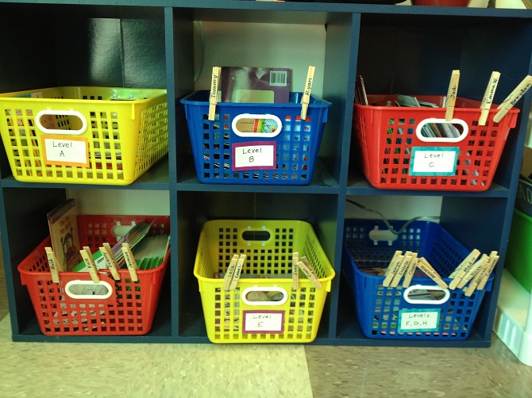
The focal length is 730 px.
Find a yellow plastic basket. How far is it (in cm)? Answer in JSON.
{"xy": [260, 281], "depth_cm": 116.2}
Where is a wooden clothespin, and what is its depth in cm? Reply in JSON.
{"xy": [488, 97], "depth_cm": 109.2}
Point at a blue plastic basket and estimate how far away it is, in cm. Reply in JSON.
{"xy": [244, 147], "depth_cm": 113.1}
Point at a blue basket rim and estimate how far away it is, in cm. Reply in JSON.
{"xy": [312, 104], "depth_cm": 114.3}
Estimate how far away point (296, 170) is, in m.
1.151
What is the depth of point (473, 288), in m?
1.186
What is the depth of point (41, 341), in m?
1.219
